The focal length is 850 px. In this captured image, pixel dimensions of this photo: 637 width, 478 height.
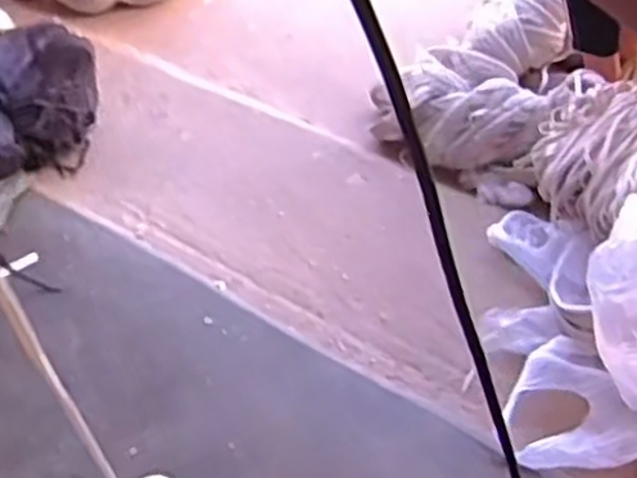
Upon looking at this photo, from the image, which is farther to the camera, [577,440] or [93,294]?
[93,294]

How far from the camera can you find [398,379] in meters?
1.22

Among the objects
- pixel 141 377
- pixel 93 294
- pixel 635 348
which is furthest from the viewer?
pixel 93 294

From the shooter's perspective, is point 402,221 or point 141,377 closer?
point 141,377

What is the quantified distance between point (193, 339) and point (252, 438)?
0.21 metres

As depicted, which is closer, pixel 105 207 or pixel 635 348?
pixel 635 348

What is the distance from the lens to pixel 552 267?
1.24 metres

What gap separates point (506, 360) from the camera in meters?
1.23

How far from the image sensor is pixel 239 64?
1.86 metres

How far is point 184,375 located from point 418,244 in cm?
41.5

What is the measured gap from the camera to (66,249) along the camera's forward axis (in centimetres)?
149.1

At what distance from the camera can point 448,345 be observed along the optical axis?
1.26 m

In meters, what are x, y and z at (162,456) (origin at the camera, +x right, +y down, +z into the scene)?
(-0.206, 0.294, 1.205)

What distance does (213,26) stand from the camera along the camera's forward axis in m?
1.95

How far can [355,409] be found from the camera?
1.16 m

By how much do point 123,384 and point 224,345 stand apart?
149mm

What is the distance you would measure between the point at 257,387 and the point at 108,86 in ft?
2.81

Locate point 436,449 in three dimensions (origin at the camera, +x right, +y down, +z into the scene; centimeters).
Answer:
(15.6, 27.5, 111.1)

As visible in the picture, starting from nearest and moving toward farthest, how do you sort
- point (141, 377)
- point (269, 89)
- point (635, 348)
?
point (635, 348), point (141, 377), point (269, 89)

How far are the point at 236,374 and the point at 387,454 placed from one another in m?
0.28

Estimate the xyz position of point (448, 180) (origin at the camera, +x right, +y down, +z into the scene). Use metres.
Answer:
(0.234, -0.105, 1.495)

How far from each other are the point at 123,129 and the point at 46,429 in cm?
62.9

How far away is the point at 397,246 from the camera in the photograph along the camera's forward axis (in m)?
1.40
